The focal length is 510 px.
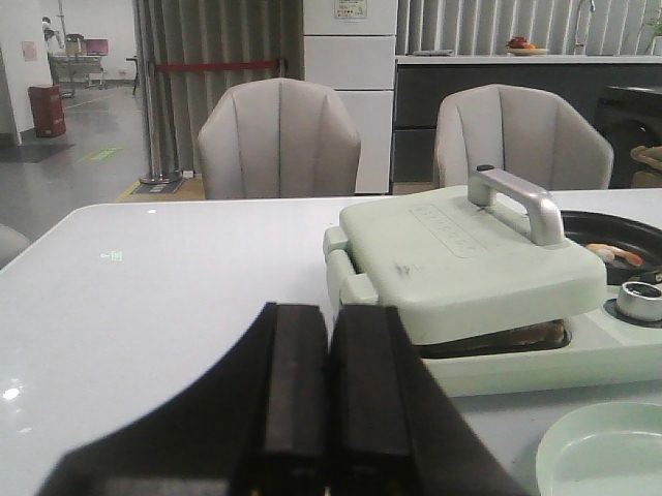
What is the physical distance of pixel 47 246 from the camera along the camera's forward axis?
0.71 metres

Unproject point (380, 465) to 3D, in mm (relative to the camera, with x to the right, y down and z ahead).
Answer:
(7, 33, 70)

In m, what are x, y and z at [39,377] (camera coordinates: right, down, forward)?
(-0.248, 0.130, 0.434)

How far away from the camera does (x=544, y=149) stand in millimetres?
1404

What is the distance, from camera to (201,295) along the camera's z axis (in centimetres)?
57.9

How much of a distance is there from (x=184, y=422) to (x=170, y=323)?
47.7cm

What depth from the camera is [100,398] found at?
41.1cm

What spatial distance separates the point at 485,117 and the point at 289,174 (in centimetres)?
61.7

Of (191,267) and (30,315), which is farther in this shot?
(191,267)

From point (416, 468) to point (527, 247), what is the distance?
14.35 inches

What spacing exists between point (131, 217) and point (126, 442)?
826 millimetres

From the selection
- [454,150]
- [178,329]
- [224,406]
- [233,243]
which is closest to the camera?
[224,406]

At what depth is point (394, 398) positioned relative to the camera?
0.08 m

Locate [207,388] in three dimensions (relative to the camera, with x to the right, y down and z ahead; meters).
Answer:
(-0.019, 0.025, 0.079)

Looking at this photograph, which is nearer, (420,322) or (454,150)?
(420,322)

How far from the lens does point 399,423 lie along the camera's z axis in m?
0.07

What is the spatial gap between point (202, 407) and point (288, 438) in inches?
0.52

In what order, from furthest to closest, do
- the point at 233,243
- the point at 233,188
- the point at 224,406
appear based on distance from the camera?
the point at 233,188 → the point at 233,243 → the point at 224,406

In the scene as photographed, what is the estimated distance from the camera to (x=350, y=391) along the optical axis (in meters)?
0.08

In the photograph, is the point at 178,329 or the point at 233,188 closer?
the point at 178,329

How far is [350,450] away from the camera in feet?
0.23

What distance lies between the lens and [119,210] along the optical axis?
0.86 m

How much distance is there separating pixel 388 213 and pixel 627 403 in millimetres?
258
